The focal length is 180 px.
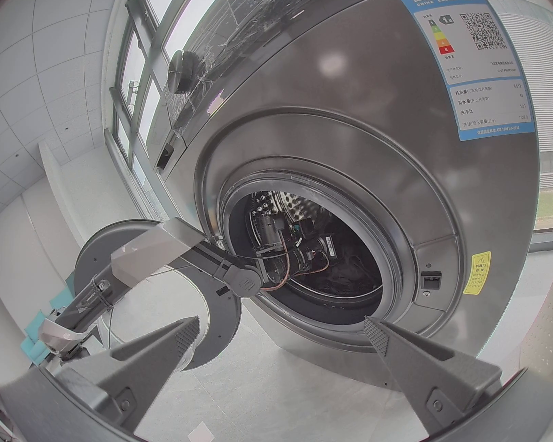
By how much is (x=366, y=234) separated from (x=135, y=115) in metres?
2.736

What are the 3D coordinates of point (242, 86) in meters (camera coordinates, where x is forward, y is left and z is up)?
(0.148, 0.033, 0.132)

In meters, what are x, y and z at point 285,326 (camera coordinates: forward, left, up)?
(0.412, -0.024, -0.273)

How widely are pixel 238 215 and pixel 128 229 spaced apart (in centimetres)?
24.0

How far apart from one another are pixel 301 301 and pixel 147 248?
327 mm

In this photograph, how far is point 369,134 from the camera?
0.117 m

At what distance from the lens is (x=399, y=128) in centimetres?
10.1

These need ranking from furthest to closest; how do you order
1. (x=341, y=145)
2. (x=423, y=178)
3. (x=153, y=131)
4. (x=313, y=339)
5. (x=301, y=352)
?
(x=301, y=352) → (x=313, y=339) → (x=153, y=131) → (x=341, y=145) → (x=423, y=178)

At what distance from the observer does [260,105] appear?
15.2cm

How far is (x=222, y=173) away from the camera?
250 millimetres

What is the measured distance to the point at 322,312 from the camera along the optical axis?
0.342m

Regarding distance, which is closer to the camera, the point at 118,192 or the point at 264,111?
the point at 264,111

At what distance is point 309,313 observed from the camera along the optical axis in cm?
34.9

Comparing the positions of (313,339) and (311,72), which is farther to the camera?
(313,339)

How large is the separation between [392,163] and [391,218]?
0.052 meters

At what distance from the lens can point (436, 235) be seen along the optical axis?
0.122 meters

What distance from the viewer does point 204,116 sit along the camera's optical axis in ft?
0.642

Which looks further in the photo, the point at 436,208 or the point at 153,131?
the point at 153,131

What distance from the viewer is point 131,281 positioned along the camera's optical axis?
214mm

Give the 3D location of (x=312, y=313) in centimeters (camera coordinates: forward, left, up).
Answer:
(34.8, -7.7, -19.8)

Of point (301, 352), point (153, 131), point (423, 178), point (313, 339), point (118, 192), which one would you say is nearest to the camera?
point (423, 178)

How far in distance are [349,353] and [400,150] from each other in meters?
0.400

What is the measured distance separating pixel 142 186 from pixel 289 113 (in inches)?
146.33
